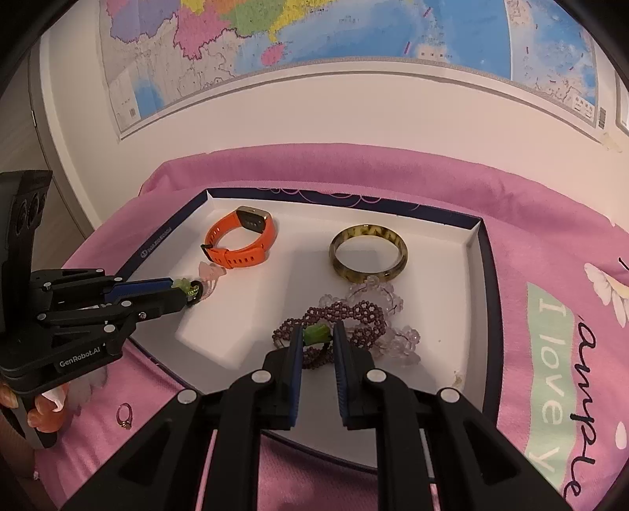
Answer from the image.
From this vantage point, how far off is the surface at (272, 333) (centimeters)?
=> 15.3cm
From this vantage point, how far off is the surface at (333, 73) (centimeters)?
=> 20.8cm
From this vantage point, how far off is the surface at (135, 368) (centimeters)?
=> 13.8cm
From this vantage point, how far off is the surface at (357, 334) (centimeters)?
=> 12.8cm
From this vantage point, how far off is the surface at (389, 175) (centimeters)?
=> 25.4cm
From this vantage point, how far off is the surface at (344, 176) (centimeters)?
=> 27.6cm
